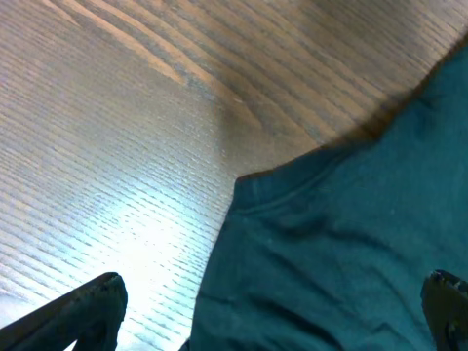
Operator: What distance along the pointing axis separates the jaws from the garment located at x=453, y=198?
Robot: 5.9 inches
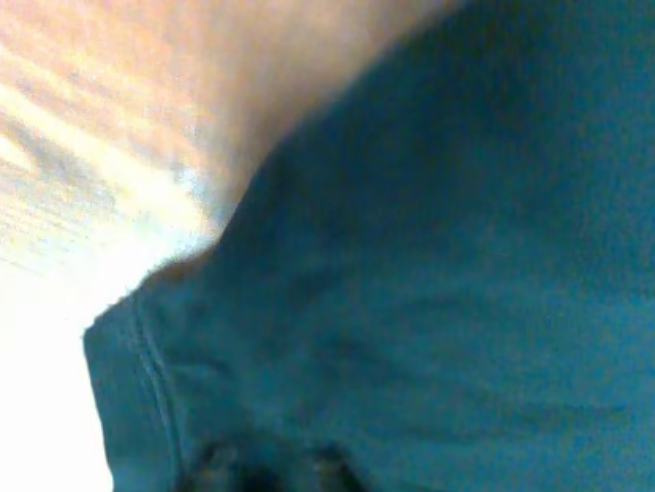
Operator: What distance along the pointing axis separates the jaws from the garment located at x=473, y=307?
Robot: 2.6 inches
